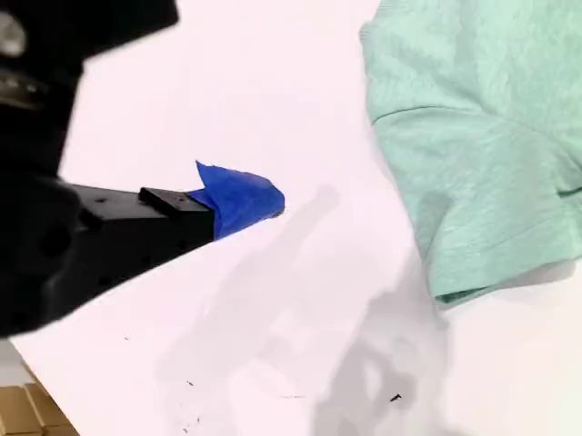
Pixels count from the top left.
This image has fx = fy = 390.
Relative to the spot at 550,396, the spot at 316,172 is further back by 72 mm.
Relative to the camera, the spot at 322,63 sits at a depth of 197 mm.
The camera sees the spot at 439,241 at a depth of 133 mm.
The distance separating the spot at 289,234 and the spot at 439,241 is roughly 80 mm.
